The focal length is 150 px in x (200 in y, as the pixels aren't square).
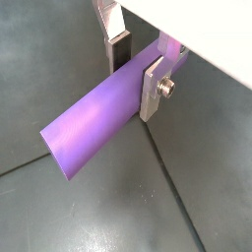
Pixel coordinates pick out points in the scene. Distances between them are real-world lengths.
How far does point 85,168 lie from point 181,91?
0.210m

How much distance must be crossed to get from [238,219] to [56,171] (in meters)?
0.300

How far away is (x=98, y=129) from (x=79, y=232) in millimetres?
189

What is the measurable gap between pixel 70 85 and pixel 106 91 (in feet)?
0.602

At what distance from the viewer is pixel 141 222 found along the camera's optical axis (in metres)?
0.257

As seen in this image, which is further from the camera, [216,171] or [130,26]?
[130,26]

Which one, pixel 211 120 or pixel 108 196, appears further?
pixel 108 196

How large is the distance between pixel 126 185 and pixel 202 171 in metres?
0.129

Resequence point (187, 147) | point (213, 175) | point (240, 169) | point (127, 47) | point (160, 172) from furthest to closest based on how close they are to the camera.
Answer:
point (160, 172) → point (187, 147) → point (213, 175) → point (240, 169) → point (127, 47)

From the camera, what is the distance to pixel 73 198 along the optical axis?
0.895 ft

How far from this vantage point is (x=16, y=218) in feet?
0.848

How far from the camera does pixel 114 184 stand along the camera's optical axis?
0.283 m

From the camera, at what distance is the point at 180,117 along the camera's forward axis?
27.9 cm

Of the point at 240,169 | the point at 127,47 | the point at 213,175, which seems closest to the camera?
the point at 127,47

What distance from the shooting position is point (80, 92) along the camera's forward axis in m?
0.297

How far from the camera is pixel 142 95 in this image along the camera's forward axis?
13.5cm

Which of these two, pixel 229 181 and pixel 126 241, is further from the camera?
pixel 126 241

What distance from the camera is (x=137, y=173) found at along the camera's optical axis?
292 mm

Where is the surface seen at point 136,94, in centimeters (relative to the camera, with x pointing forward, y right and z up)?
(14.2, 1.2, 2.2)

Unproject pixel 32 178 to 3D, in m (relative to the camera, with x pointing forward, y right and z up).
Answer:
(0.286, -0.170, -0.072)

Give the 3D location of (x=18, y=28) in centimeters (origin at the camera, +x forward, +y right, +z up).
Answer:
(25.1, -17.2, 12.2)

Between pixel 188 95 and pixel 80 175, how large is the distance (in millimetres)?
227

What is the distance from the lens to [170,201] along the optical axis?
27.2cm
